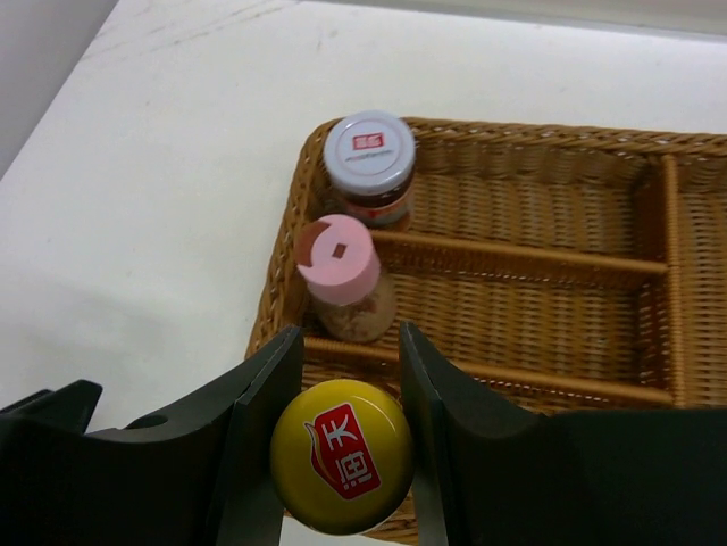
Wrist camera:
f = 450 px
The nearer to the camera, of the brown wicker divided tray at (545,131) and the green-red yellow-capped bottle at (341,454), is the green-red yellow-capped bottle.
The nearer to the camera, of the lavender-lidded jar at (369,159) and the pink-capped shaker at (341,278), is the pink-capped shaker.
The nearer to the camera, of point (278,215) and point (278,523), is point (278,523).
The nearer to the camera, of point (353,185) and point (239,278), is point (353,185).
